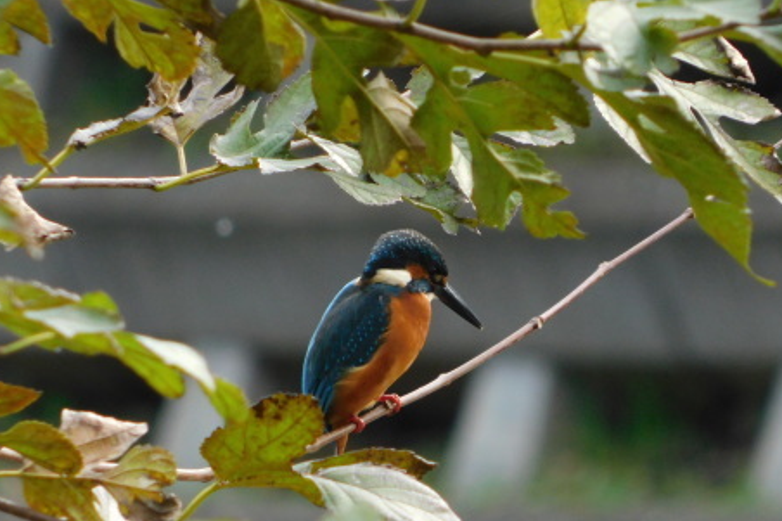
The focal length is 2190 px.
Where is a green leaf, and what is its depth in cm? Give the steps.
Location: (687, 167)
Edge pixels: (611, 92), (765, 281)
Size in the image = sqrt((765 - 611)^2 + (281 - 92)^2) = 244 px
Real size ≈ 11.7 cm
Distance from the camera = focal length * real size / size in the image = 2190 * 11.7 / 244 = 105.0 cm
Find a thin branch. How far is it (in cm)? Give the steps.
Location: (514, 334)
Edge pixels: (307, 449), (691, 217)
Size in the image = sqrt((691 - 307)^2 + (449 - 217)^2) = 449 px
Real size ≈ 27.2 cm
Distance from the camera = focal length * real size / size in the image = 2190 * 27.2 / 449 = 132.7 cm
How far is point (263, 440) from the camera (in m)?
1.109
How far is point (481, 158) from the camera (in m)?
1.109
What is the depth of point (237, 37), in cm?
110.4
